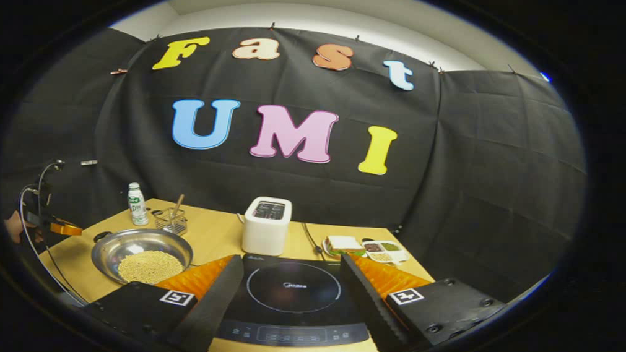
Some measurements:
The depth of the spot at 226,70 is 69.0 centimetres.
The depth of the spot at 378,175 is 90.2 centimetres.
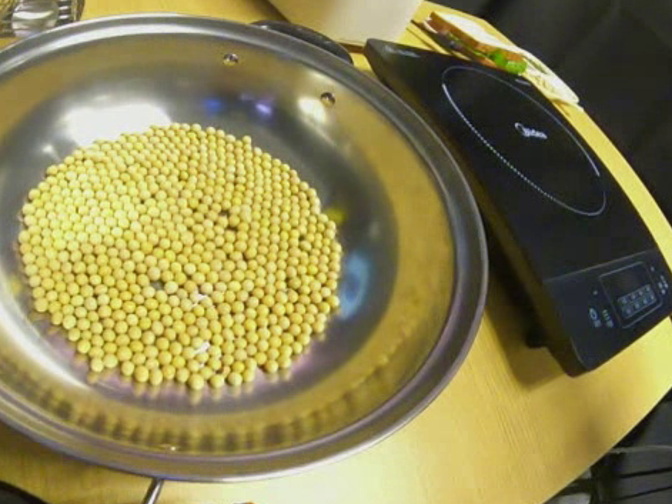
The depth of the spot at 268,176 is 26.1 centimetres.
The depth of the spot at 317,449 is 13.6 centimetres.
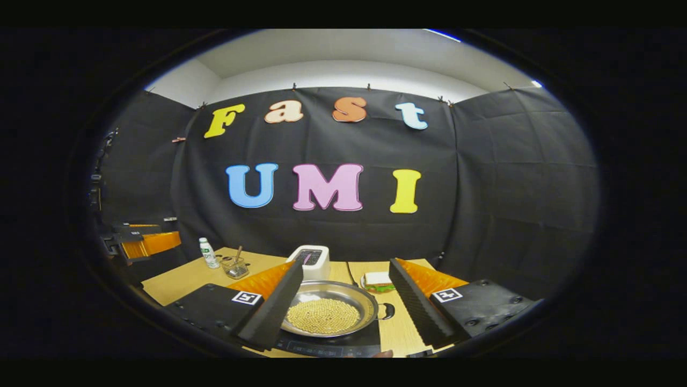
The depth of the spot at 446,290 is 6.6 centimetres.
The depth of the spot at 404,178 is 80.3 centimetres.
